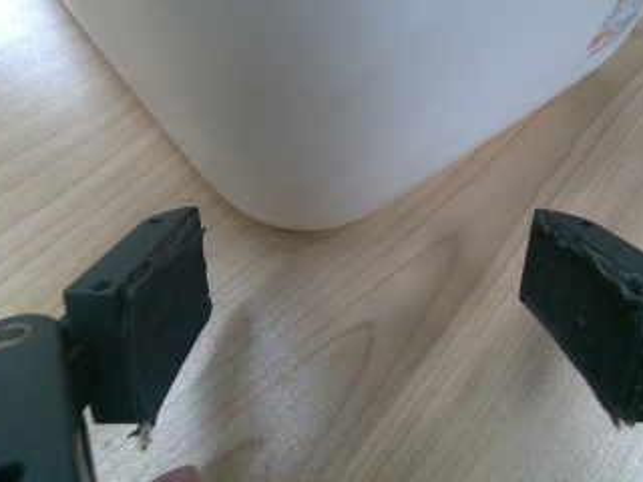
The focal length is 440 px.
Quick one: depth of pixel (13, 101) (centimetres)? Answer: 15.9 centimetres
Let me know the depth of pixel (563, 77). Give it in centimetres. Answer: 13.9 centimetres
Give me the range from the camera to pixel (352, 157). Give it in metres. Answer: 0.099 metres
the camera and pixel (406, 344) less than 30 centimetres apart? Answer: Yes
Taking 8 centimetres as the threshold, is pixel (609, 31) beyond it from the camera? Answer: Yes
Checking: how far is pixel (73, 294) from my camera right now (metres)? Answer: 0.068 metres
